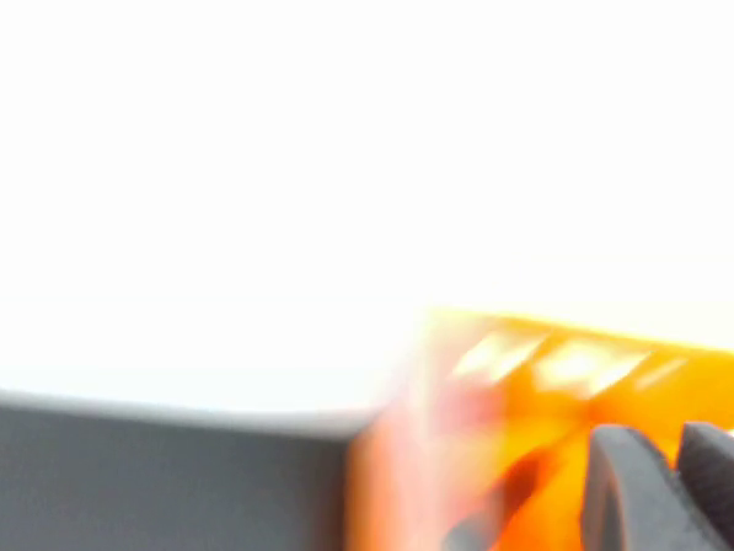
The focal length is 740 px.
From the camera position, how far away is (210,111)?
331mm

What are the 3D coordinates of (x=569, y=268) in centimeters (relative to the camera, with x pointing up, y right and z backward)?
(0.4, 11.2, -40.9)

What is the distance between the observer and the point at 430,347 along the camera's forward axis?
424mm

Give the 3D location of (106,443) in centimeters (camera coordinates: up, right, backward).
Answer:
(-10.0, -15.6, -44.5)

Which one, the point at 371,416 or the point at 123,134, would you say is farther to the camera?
the point at 371,416

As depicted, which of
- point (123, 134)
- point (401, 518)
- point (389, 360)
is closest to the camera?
point (123, 134)

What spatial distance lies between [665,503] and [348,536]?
390 mm

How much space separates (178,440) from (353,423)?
11.5cm

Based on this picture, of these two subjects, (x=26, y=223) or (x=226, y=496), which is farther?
(x=226, y=496)

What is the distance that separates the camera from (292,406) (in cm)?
48.6

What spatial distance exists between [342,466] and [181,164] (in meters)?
0.23

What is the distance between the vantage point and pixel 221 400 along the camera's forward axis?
47.8 centimetres

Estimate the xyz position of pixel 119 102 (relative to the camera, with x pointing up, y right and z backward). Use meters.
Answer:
(0.075, -0.107, -0.326)

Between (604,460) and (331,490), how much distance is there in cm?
38.6

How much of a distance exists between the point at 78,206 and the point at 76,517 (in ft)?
0.58

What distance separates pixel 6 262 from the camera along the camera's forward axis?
38.7 cm

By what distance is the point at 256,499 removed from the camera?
0.45 meters

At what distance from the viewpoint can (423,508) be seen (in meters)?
0.38

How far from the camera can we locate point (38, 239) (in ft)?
1.24

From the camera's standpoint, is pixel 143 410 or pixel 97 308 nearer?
pixel 97 308

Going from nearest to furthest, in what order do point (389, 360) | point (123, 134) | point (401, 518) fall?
point (123, 134) < point (401, 518) < point (389, 360)

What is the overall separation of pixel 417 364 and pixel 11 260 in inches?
8.79

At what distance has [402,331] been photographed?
1.434 feet
